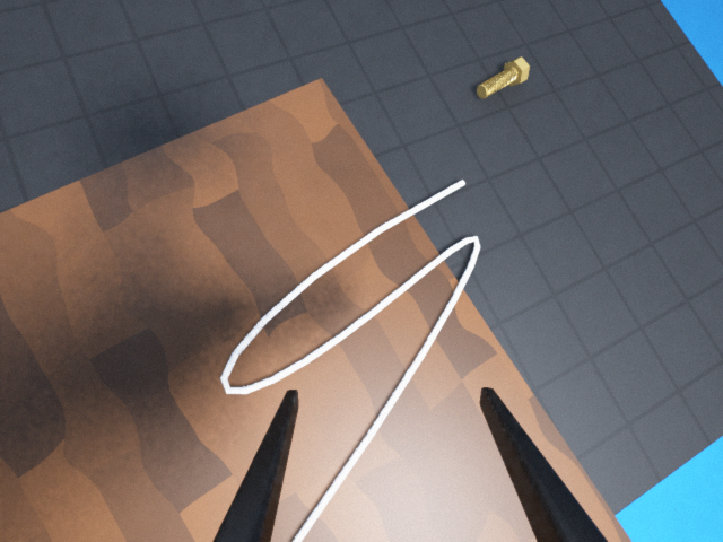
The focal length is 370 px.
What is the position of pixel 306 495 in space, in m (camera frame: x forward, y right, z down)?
(0.229, -0.034, 0.137)

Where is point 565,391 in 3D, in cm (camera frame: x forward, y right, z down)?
(27.1, 14.8, 8.7)

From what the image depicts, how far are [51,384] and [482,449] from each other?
27.3 centimetres

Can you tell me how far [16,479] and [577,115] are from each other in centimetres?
48.1

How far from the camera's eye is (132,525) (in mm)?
212

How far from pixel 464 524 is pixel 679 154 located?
14.33 inches

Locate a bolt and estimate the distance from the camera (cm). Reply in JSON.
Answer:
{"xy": [506, 78], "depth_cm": 31.4}

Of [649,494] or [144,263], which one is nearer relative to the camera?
[144,263]

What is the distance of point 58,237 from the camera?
0.244 m

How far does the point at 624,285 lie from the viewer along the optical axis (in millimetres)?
299

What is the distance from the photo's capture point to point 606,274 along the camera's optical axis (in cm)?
29.9

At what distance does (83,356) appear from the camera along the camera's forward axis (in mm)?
229

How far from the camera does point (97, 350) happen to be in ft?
0.759

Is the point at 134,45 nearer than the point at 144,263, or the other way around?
the point at 144,263

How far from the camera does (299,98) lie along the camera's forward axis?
294 mm

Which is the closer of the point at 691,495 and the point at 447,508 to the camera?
the point at 447,508

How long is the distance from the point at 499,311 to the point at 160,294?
23.8 cm

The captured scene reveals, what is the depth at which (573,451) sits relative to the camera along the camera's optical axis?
26.1 centimetres
